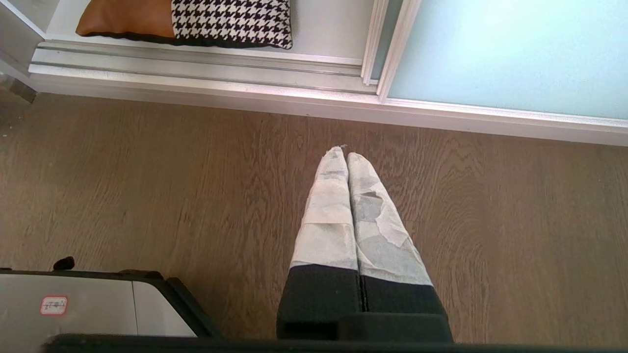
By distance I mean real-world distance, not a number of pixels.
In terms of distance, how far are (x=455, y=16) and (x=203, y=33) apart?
479 millimetres

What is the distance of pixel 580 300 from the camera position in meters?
0.67

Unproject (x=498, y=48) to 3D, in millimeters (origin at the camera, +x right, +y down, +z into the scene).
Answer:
(285, -202, 488)

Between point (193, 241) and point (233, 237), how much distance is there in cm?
8.8

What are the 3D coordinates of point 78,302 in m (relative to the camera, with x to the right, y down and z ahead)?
(-0.308, 0.163, 0.403)

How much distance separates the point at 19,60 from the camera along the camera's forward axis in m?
0.70

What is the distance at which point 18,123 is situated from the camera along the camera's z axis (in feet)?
2.47

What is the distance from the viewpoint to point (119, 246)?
0.68 m

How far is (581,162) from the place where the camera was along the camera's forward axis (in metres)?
0.75

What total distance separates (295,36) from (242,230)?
0.46 m

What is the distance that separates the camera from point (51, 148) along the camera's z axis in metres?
0.74

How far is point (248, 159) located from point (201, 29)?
0.29 meters

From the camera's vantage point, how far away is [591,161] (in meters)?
0.75

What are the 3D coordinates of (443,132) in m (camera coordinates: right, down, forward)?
(0.305, -0.108, 0.753)

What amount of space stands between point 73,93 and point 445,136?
91.9 centimetres

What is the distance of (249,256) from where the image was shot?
2.212 ft

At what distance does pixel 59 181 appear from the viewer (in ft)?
2.35

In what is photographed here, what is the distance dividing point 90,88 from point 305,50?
0.53m
